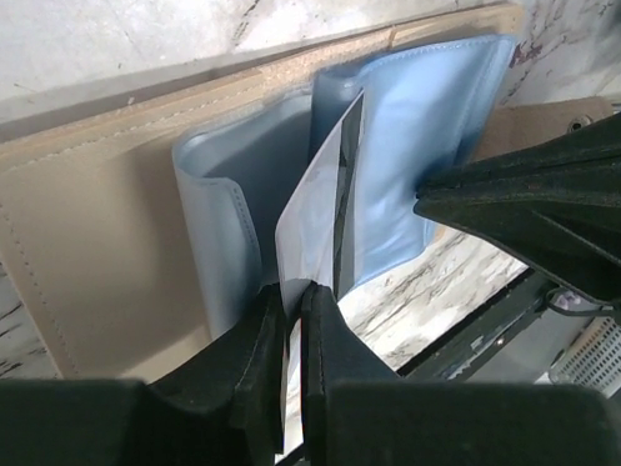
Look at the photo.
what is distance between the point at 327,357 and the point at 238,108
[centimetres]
5.9cm
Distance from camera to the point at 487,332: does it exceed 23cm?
yes
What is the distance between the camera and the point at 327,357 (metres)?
Its depth is about 0.089m.
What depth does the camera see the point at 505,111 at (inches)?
It's roughly 7.5in from the lens.
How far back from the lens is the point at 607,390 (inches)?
35.7in or so.
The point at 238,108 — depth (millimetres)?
Maybe 112mm.
